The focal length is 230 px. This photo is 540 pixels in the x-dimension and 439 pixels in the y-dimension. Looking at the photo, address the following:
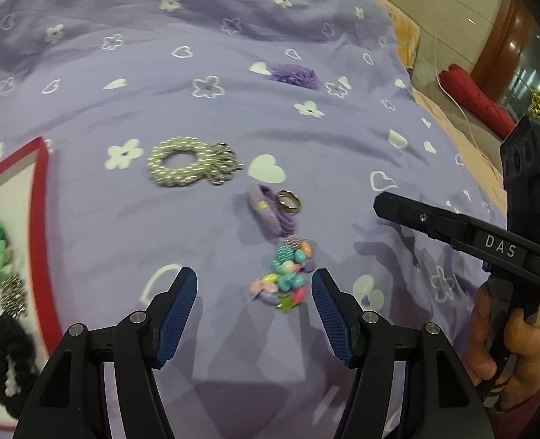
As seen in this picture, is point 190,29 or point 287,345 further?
point 190,29

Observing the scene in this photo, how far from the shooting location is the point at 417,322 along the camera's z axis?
6.18 inches

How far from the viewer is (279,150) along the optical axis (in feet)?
0.783

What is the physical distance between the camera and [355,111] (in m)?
0.322

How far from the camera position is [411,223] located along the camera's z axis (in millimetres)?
132

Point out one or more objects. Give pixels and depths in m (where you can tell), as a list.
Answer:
- colourful bead bracelet (286, 275)
- red cushion (476, 96)
- metal ring (297, 203)
- purple scrunchie (294, 74): 0.305 m
- red-rimmed tray (41, 177)
- pearl bracelet (187, 161)

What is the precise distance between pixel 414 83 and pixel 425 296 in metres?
1.209

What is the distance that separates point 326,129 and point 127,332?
0.291 metres

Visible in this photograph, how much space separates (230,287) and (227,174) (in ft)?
0.349

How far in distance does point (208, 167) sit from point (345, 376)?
0.669ft

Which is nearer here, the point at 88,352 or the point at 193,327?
the point at 88,352

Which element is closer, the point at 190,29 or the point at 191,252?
the point at 191,252

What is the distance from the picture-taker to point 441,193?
279 millimetres

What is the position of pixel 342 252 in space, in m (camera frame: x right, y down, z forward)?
(0.060, 0.027, 0.182)

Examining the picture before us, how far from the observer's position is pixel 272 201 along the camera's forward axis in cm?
18.7

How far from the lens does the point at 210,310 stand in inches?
5.44

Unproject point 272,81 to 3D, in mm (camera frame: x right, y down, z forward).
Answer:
(7, -204, 296)

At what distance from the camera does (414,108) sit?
532 millimetres
